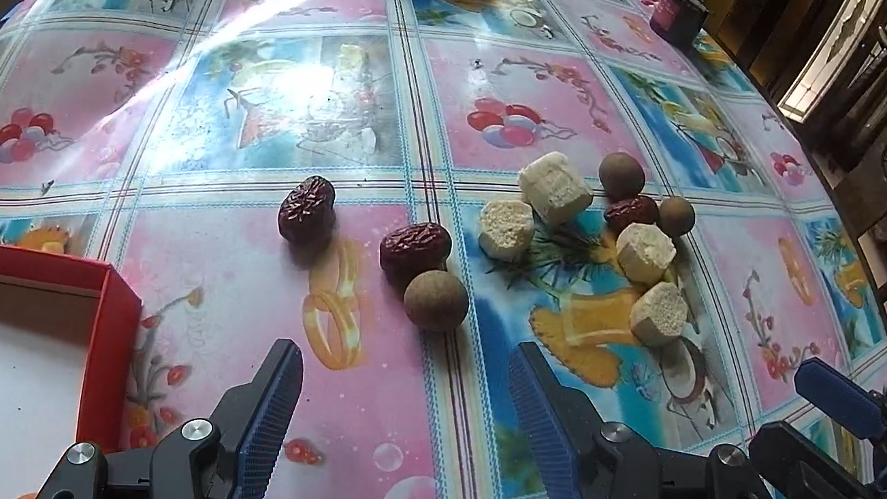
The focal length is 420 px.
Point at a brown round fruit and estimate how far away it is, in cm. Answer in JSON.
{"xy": [437, 301], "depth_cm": 14.2}
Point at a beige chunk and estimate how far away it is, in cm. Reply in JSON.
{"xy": [645, 249], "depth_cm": 16.8}
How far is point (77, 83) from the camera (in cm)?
19.3
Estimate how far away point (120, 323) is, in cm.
12.4
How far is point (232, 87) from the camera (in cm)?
21.5
